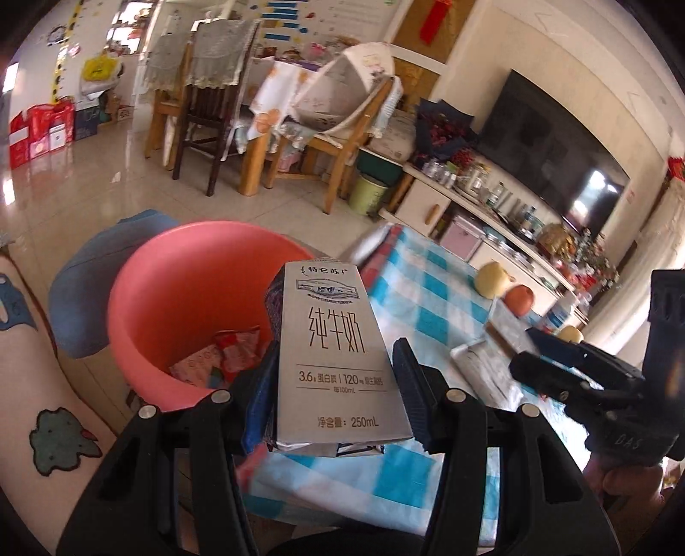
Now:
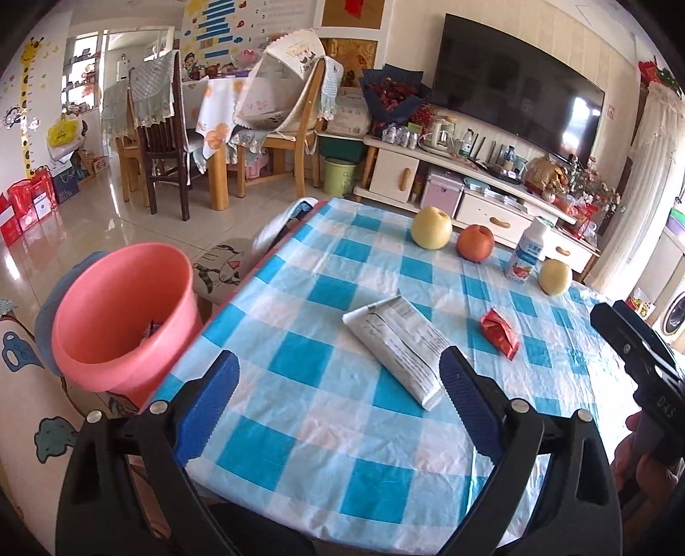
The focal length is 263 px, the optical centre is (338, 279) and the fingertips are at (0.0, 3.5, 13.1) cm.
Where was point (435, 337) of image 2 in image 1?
[508, 377]
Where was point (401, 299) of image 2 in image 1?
[487, 343]
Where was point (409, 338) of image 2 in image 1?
[495, 376]
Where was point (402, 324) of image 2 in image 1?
[490, 363]
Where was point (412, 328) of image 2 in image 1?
[496, 367]
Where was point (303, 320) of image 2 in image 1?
[419, 349]
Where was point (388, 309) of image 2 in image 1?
[481, 350]
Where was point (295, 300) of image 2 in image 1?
[406, 327]
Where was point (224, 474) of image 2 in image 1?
[381, 504]
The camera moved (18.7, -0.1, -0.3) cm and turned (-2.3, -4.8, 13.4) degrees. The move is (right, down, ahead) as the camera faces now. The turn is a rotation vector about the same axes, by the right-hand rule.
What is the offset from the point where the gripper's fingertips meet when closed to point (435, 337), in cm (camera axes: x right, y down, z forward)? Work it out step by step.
Match in image 1: (508, 377)
Lens distortion: too large to triangulate
Depth ~ 29.5 cm
Right of the camera ~ 11.6 cm
Down from the camera ~ 6.9 cm
From the fingertips = (right, down, depth) - fingertips = (11.6, 6.9, 29.5) - (0.0, 3.5, 13.1) = (11.6, 3.4, 16.4) cm
Would closing now pinch that exact spot? no
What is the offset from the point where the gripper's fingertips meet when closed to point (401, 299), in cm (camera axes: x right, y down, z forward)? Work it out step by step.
Match in image 1: (487, 343)
Lens distortion: too large to triangulate
Depth ~ 32.8 cm
Right of the camera ~ 8.0 cm
Down from the camera ~ 2.6 cm
From the fingertips = (right, down, depth) - fingertips = (8.0, 2.6, 32.8) - (0.0, 3.5, 13.1) = (8.0, -0.9, 19.7) cm
Would closing now pinch that exact spot? no
